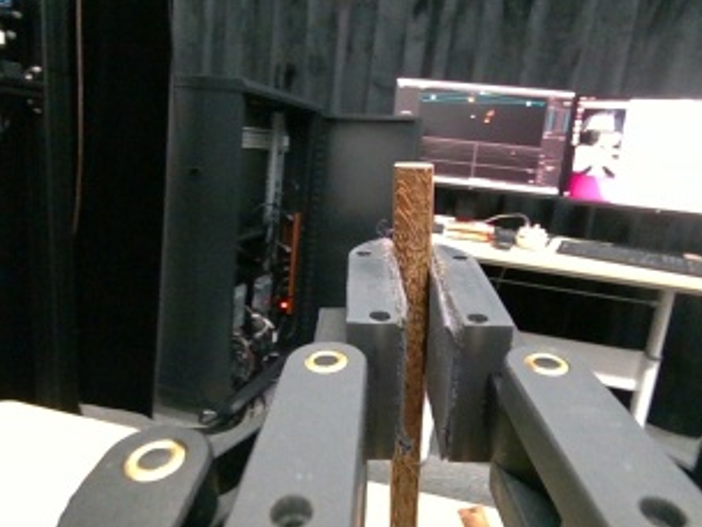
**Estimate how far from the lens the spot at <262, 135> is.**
approx. 1982 millimeters

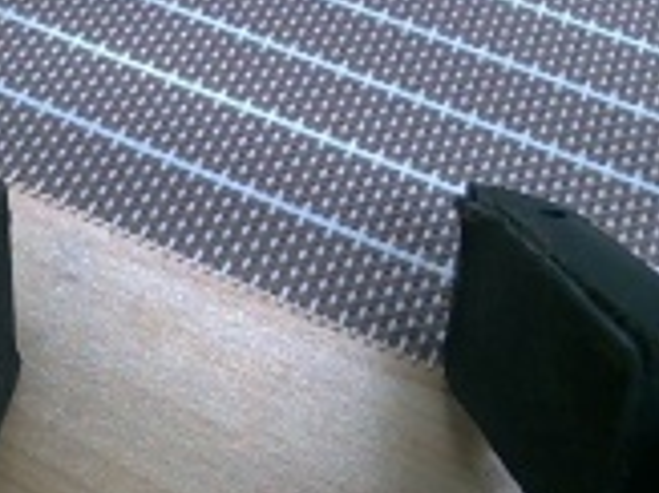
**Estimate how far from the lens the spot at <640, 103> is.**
approx. 139 millimeters

